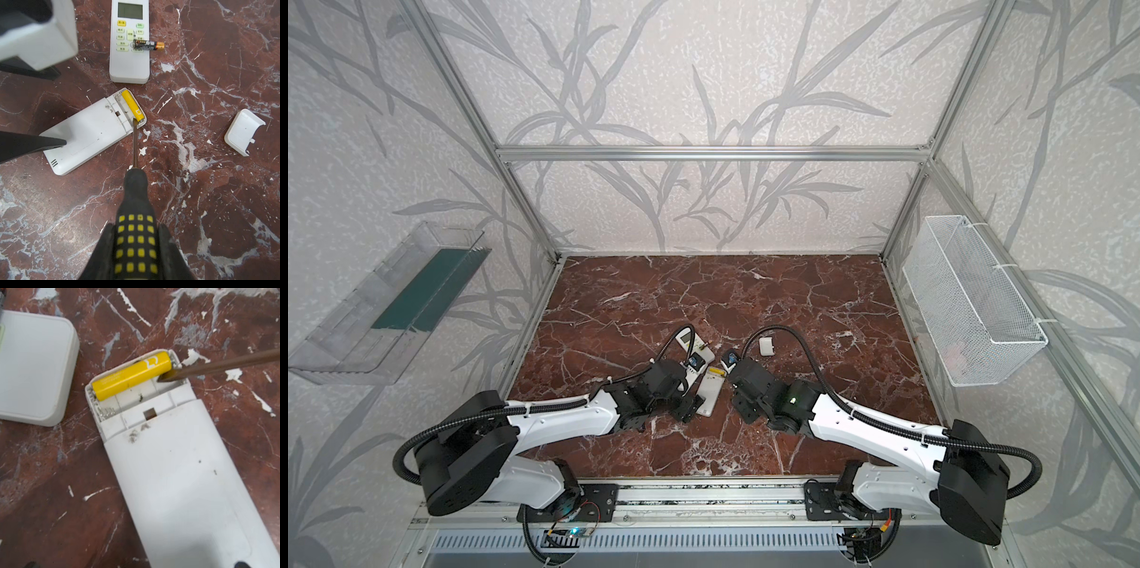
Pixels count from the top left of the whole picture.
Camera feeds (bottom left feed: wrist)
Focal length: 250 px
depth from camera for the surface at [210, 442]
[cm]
I'd estimate 12.1 centimetres.

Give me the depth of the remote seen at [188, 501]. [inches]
About 4.5 inches from the camera.

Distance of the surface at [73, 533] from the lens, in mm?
The surface at [73, 533] sits about 128 millimetres away.

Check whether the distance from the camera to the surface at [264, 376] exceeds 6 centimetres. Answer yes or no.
yes

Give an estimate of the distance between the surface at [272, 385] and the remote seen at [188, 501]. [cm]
~8.1 centimetres

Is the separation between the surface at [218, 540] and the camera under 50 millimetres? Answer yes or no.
no

